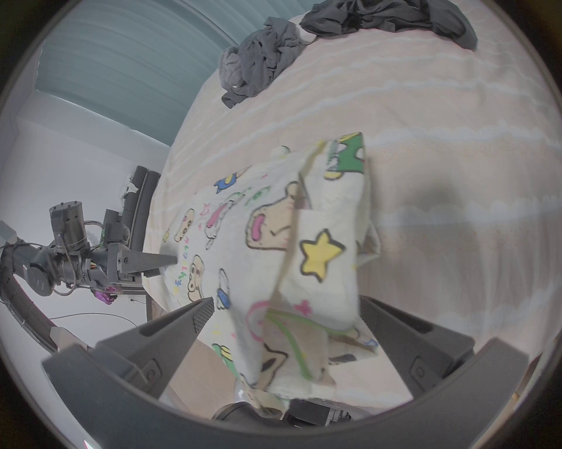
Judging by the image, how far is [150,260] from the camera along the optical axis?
0.151 metres

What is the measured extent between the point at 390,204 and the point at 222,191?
15.7cm

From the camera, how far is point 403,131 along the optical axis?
3.96 inches

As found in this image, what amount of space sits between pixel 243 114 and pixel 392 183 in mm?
302

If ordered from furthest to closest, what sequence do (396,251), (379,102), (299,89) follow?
(299,89) → (379,102) → (396,251)

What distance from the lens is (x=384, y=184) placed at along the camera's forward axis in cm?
10.6

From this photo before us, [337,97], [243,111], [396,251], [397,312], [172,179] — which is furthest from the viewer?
[172,179]

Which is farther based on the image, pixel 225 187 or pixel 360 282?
pixel 225 187

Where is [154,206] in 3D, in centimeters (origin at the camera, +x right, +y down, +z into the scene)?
(-54.3, -7.9, 53.8)

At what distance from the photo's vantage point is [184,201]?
0.319 m

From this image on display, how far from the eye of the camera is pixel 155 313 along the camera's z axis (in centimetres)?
146.8

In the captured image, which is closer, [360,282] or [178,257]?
[360,282]

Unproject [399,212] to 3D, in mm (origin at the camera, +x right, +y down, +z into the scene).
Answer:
(90, -9, 95)

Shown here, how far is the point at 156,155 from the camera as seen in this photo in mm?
1639

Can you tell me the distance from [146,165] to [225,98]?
211.1 cm

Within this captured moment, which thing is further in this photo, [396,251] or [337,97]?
[337,97]

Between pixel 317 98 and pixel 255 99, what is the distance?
16.5 centimetres

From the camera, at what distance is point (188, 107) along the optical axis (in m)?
1.318

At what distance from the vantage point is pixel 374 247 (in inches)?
3.79

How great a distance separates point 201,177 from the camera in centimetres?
29.2

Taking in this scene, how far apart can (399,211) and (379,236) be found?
2.5cm

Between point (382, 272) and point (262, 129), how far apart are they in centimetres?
23.8

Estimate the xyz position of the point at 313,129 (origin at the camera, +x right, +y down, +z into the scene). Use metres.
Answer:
(0.038, -0.112, 0.158)
